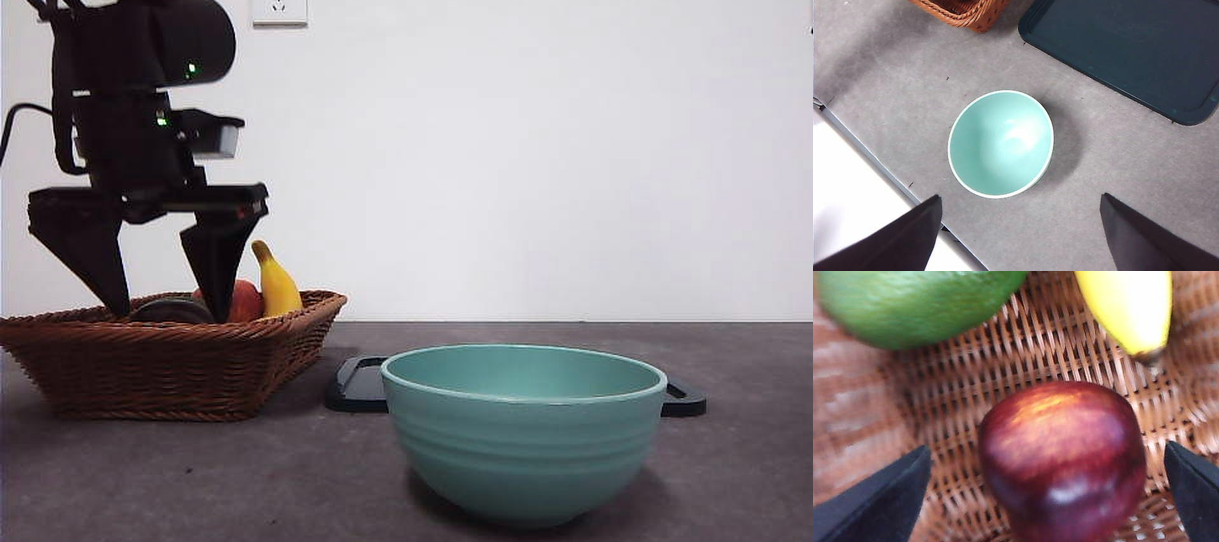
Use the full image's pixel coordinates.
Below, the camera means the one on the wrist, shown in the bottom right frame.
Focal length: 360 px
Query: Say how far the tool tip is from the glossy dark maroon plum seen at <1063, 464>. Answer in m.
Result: 0.006 metres
